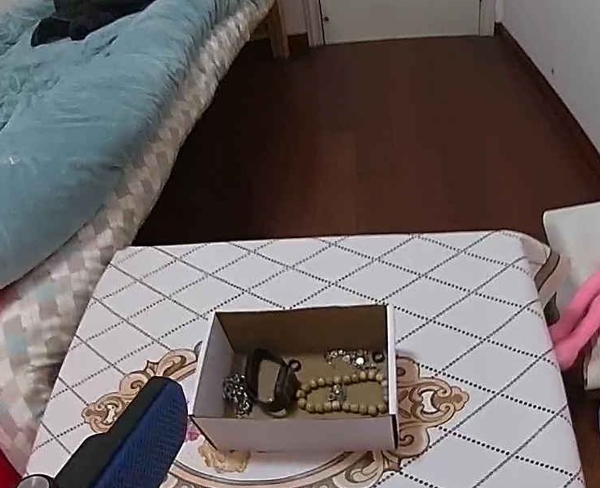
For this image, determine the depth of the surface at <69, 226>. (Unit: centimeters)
68.6 cm

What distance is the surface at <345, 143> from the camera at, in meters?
1.629 m

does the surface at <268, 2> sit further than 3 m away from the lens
nope

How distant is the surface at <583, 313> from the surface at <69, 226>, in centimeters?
84.6 cm

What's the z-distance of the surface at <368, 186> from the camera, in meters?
1.438 m

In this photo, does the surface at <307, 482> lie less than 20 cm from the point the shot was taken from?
nope

